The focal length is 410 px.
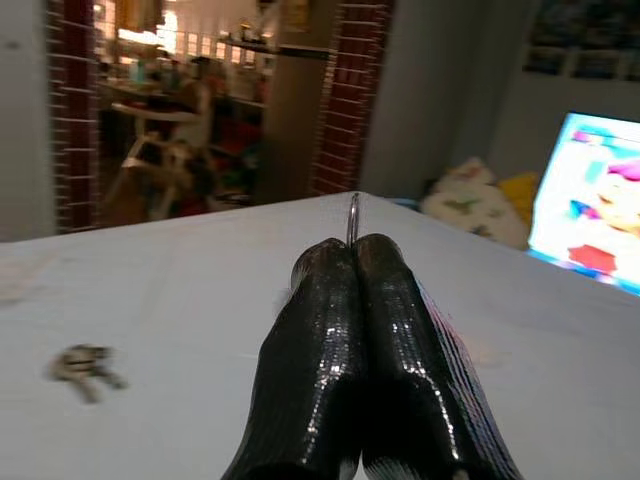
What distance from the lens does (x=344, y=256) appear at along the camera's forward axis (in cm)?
8.5

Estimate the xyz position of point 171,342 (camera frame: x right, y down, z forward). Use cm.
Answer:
(-10.7, 7.6, 28.9)

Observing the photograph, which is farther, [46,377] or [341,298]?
[46,377]

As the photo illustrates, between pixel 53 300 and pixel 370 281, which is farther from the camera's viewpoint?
pixel 53 300

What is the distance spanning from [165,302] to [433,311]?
0.307 metres

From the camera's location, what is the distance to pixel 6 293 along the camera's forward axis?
1.024 ft

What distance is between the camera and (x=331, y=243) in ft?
0.303

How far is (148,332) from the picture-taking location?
0.969 feet

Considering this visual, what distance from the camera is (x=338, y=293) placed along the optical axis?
69 millimetres

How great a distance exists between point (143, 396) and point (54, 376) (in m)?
0.057

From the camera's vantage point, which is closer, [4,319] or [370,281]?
[370,281]

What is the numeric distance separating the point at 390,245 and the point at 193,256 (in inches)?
14.39

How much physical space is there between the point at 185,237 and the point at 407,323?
17.14 inches

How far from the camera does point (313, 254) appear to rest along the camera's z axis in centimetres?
8.8

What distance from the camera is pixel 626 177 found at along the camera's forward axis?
121.8 cm

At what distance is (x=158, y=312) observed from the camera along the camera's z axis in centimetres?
32.0

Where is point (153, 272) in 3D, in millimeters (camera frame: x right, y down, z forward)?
(-156, 33, 377)
